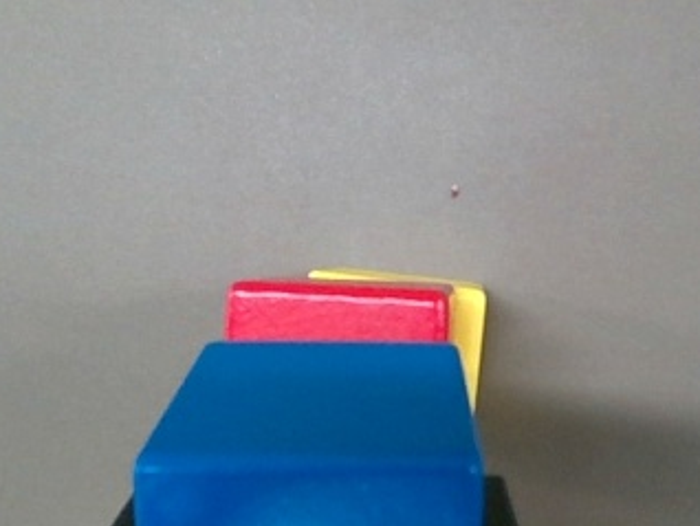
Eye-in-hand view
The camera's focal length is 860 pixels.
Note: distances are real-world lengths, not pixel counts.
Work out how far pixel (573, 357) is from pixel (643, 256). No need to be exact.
4 centimeters
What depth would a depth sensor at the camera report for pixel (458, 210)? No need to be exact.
28 centimeters
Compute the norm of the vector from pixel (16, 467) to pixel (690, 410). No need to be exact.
22 centimeters
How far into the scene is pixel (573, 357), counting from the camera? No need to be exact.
27 centimeters
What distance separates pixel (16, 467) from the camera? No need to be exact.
30 centimeters
